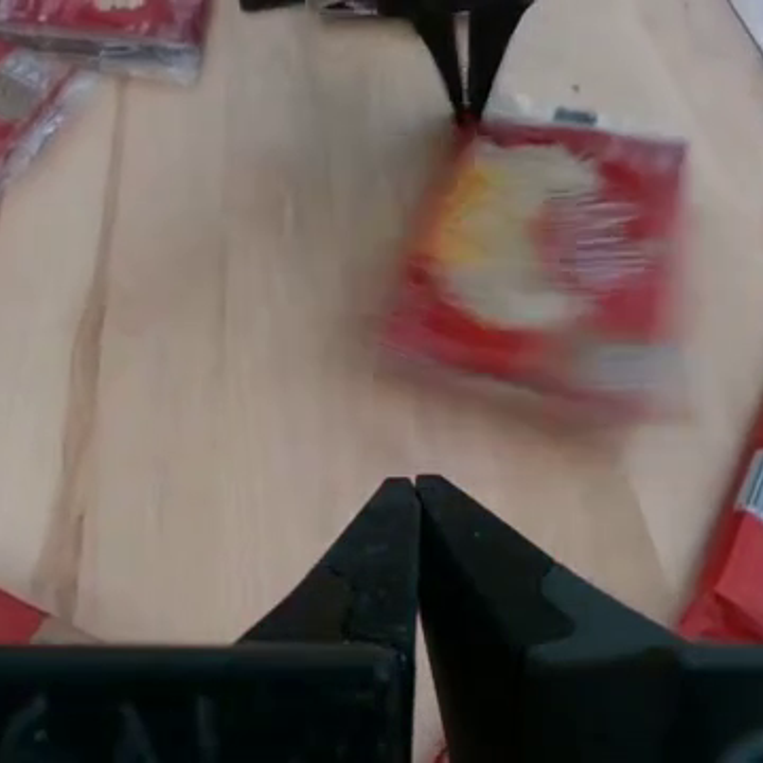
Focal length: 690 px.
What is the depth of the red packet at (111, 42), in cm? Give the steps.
Real size ≈ 8.5 cm
Endpoints: (20, 42), (202, 42)
Apparent size = 202 − 20 = 182 px
Distance from the camera = focal length × real size ÷ apparent size = 690 × 8.5 ÷ 182 = 32.2 cm
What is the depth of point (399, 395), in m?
0.248
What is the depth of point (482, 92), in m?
0.313
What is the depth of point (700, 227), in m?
0.301
